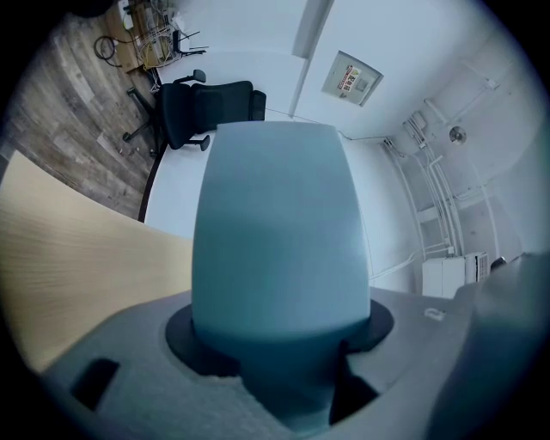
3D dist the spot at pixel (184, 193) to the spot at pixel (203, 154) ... 45.1cm.
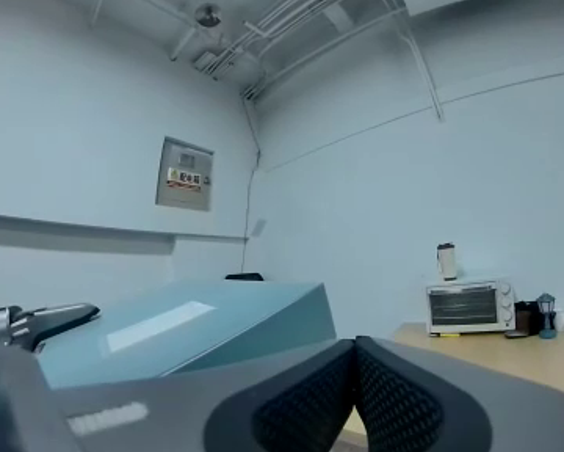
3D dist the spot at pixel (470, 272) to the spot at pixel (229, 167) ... 220.9cm.
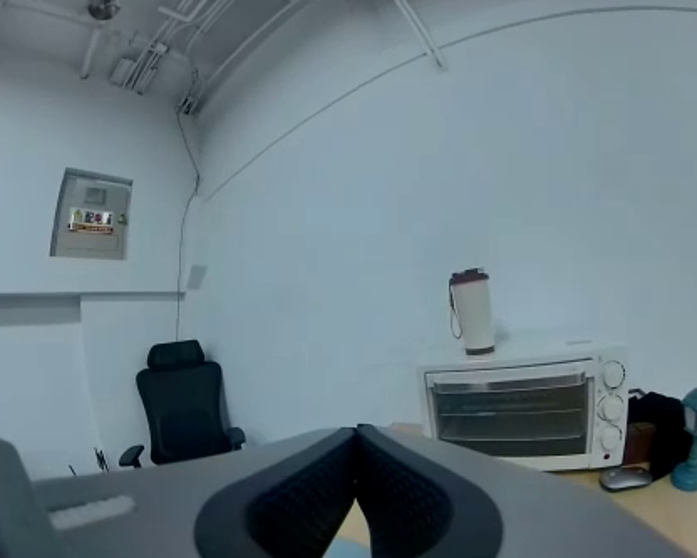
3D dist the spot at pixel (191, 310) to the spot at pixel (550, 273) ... 198.6cm.
